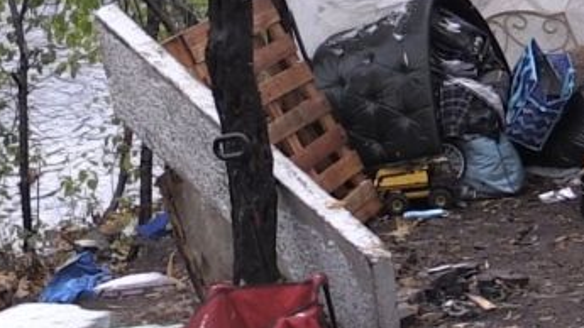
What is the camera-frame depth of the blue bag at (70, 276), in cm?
918.8
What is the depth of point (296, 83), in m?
9.422
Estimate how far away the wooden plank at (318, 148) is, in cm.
939.8
